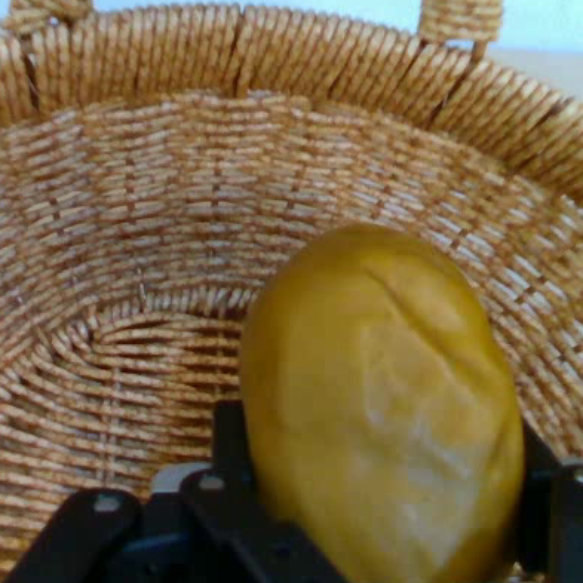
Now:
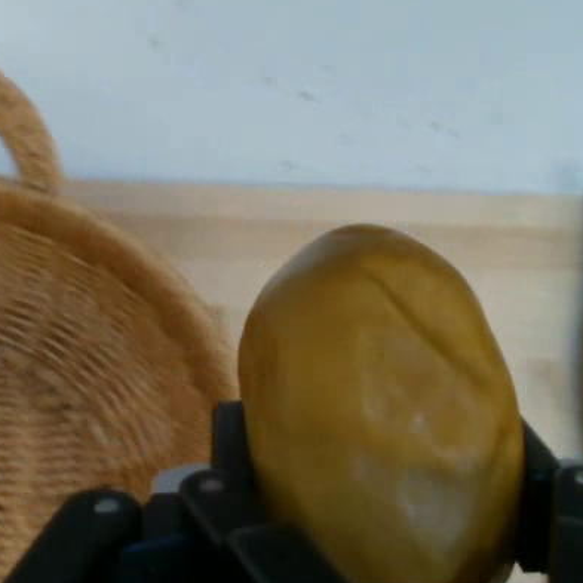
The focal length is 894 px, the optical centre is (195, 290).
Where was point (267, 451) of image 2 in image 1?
moved
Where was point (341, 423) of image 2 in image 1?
moved
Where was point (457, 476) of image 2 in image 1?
moved
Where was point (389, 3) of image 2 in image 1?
out of view
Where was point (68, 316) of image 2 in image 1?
hidden
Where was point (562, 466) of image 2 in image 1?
on the gripper
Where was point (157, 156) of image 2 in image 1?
hidden
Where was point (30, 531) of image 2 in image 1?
out of view
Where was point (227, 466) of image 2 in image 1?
on the gripper
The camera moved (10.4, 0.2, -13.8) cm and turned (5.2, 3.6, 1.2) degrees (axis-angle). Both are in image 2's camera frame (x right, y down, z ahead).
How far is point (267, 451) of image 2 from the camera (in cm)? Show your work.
Same point in image 1: it moved, so can't triangulate
Estimated depth: about 15.0 cm
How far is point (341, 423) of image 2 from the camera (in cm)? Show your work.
Same point in image 1: it moved, so can't triangulate
Estimated depth: about 14.3 cm
